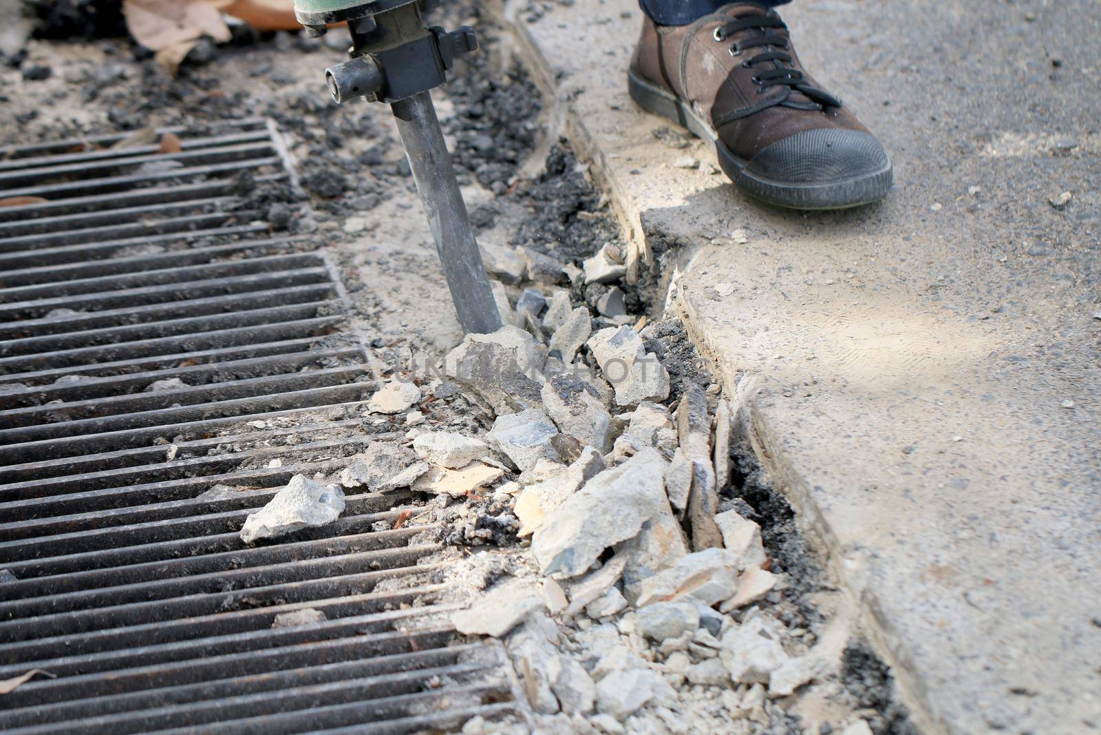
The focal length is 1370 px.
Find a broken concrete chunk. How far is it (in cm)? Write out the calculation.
Location: (699, 468)
Endpoints: (691, 384), (708, 547)
Size in the image = √((708 − 691)² + (547 − 384)²) = 164 px
True size ≈ 10.6 cm
Depth = focal length × true size ÷ size in the image = 1370 × 10.6 ÷ 164 = 88.5 cm
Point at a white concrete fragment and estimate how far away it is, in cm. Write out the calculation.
Location: (601, 516)
Endpoints: (539, 565), (664, 464)
Size in the image = √((664 − 539)² + (565 − 464)²) = 161 px
True size ≈ 10.0 cm
Depth = focal length × true size ÷ size in the image = 1370 × 10.0 ÷ 161 = 85.1 cm
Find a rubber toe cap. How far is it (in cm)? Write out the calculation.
Location: (821, 158)
Endpoints: (749, 163), (886, 152)
Size in the image = √((886 − 749)² + (163 − 152)²) = 137 px
True size ≈ 10.4 cm
Depth = focal length × true size ÷ size in the image = 1370 × 10.4 ÷ 137 = 104.0 cm
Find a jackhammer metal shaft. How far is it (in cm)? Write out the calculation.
Location: (447, 213)
Endpoints: (410, 98), (484, 332)
Size in the image = √((484 − 410)² + (332 − 98)²) = 245 px
True size ≈ 18.0 cm
Depth = focal length × true size ÷ size in the image = 1370 × 18.0 ÷ 245 = 100.7 cm
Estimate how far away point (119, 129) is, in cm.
133.7
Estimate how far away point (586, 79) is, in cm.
129.7
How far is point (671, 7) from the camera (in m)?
1.149
